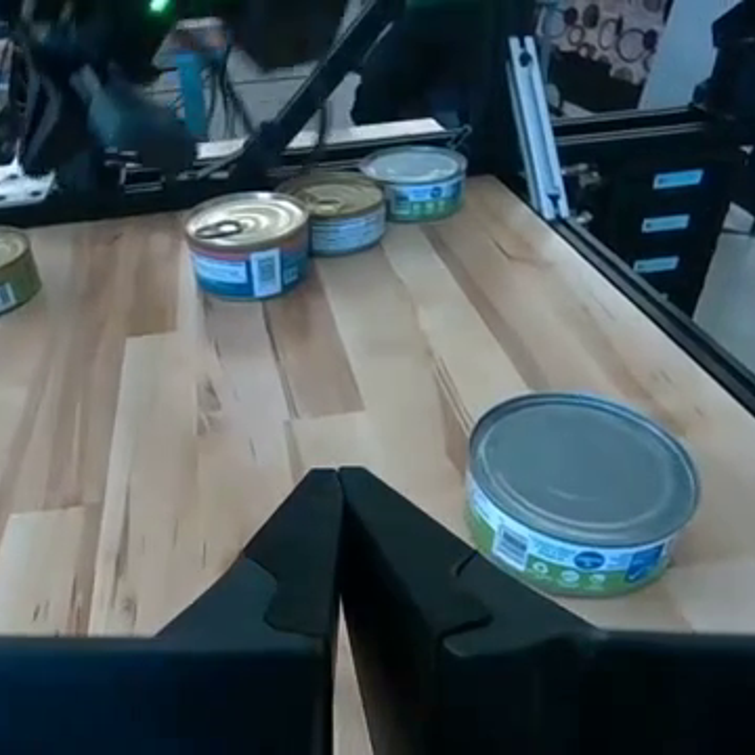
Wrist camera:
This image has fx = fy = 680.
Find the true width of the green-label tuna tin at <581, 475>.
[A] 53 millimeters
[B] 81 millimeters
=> B
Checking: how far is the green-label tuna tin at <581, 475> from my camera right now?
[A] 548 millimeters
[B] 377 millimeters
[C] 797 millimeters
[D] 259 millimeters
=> D
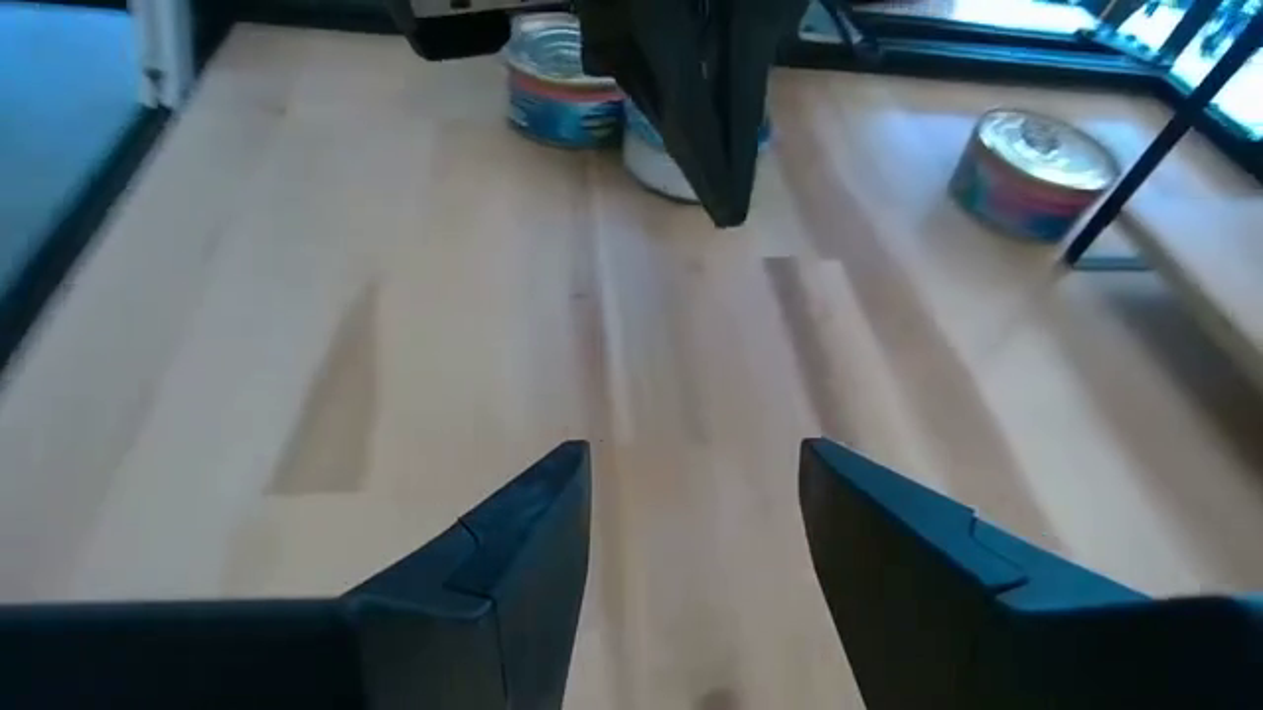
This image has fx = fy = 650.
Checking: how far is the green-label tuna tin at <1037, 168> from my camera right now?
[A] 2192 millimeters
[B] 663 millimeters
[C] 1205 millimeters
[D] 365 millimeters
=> D
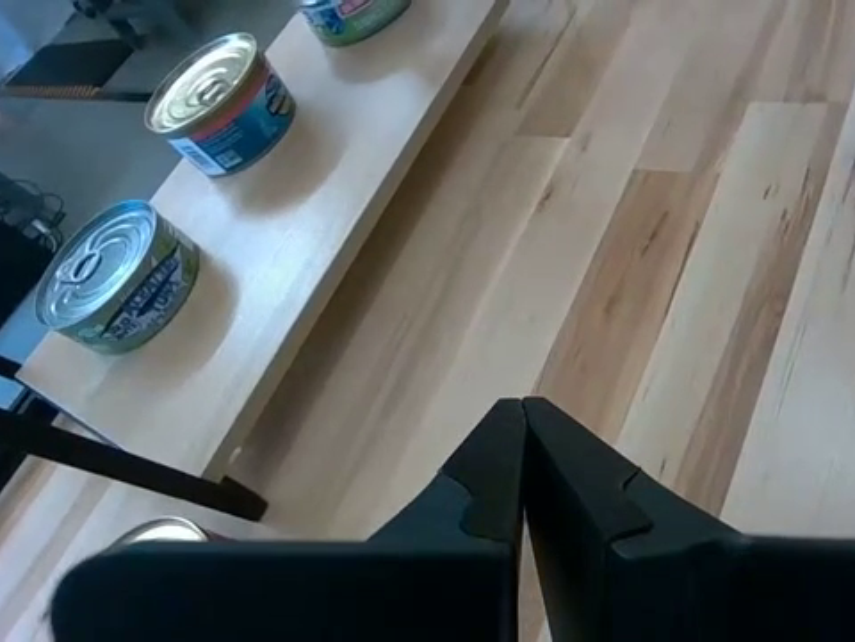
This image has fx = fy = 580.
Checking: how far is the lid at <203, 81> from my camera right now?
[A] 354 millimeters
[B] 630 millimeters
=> A
